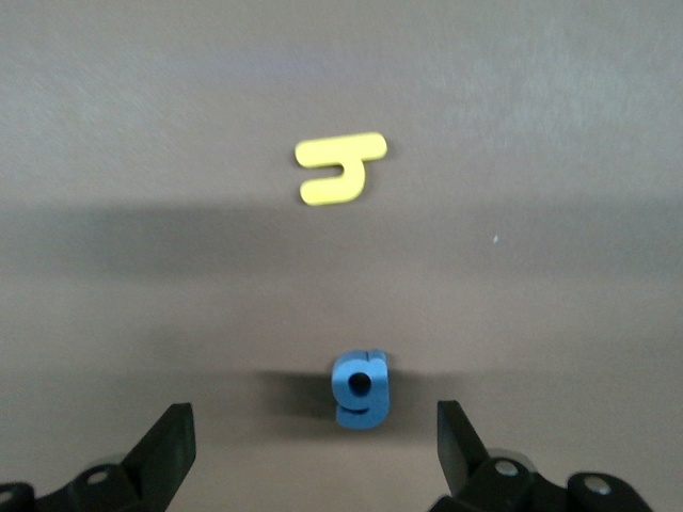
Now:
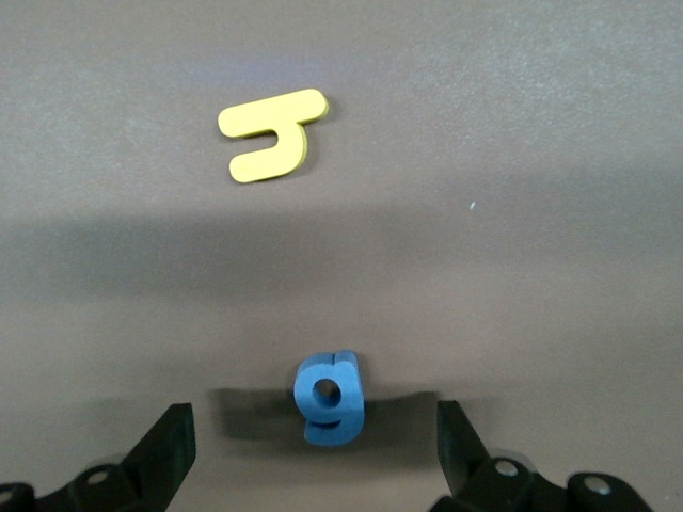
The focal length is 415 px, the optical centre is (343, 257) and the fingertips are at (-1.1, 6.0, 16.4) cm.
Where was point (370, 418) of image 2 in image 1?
[394, 405]
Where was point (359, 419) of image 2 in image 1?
[384, 408]
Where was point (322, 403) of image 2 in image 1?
[355, 392]
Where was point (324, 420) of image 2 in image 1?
[355, 407]
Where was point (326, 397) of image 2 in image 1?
[358, 386]
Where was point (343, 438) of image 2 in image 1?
[369, 423]
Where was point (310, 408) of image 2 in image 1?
[343, 396]
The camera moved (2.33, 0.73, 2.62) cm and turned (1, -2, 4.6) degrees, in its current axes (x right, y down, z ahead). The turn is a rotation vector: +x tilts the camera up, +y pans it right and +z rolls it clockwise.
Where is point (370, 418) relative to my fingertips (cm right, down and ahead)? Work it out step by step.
Match in image 1: (394, 405)
Lens distortion: small
With the camera's turn undone = (394, 405) rotated by (-1, 2, -4.6) degrees = (421, 409)
Disparity in x = 421 - 370 = 51 px
Pixels from centre = 421 - 343 = 78 px
Depth = (focal length × move right - pixels from centre × move ahead) / disparity = (415 × 2.33 - 78 × 2.62) / 51 = (966.95 - 204.36) / 51 = 762.59 / 51 = 15.0 cm
Right of the camera = (x - centre x) × depth / focal length = (370 - 343) × 15.0 / 415 = 1.0 cm
Down from the camera = (y - centre y) × depth / focal length = (418 - 257) × 15.0 / 415 = 5.8 cm
Offset = (right, down, depth) - fingertips = (1.0, 5.8, 15.0) - (-1.1, 6.0, 16.4) = (2.1, -0.2, -1.4) cm
Would closing now pinch that exact spot? maybe
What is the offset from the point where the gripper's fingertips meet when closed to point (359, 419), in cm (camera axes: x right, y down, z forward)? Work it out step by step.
Match in image 1: (384, 408)
Lens distortion: small
With the camera's turn undone = (384, 408) rotated by (-1, 2, -4.6) degrees = (411, 413)
Disparity in x = 411 - 359 = 52 px
Pixels from centre = 411 - 343 = 68 px
Depth = (focal length × move right - pixels from centre × move ahead) / disparity = (415 × 2.33 - 68 × 2.62) / 52 = (966.95 - 178.16) / 52 = 788.79 / 52 = 15.2 cm
Right of the camera = (x - centre x) × depth / focal length = (359 - 343) × 15.2 / 415 = 0.6 cm
Down from the camera = (y - centre y) × depth / focal length = (419 - 257) × 15.2 / 415 = 5.9 cm
Offset = (right, down, depth) - fingertips = (0.6, 5.9, 15.2) - (-1.1, 6.0, 16.4) = (1.7, -0.1, -1.2) cm
Would closing now pinch that exact spot? yes
